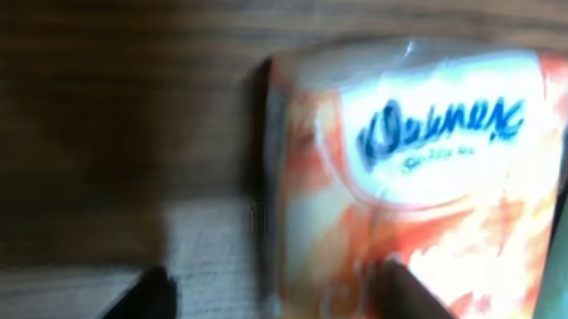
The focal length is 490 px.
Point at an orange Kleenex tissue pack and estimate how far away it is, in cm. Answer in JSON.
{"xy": [417, 125], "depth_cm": 7.8}
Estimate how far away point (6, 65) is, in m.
0.085
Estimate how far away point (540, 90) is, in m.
0.080
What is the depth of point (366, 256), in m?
0.083
